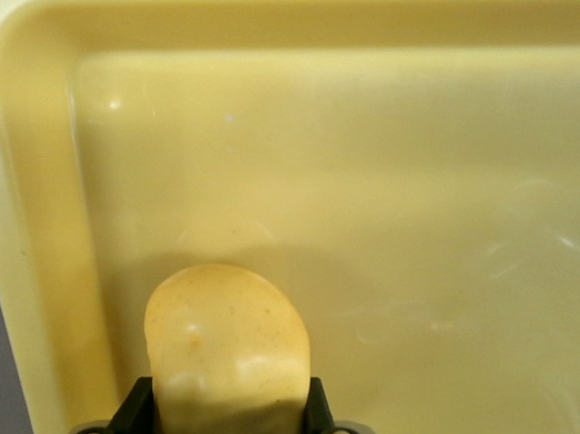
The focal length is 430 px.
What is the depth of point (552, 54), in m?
0.15
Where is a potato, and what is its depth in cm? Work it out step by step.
Pixel: (225, 363)
Opposite edges: (153, 390), (308, 390)
Size in the image = 308 - 153 = 155 px
Actual size ≈ 4.8 cm
Depth = focal length × actual size / size in the image = 430 × 4.8 / 155 = 13.3 cm
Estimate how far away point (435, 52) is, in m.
0.15
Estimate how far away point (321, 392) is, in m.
0.14
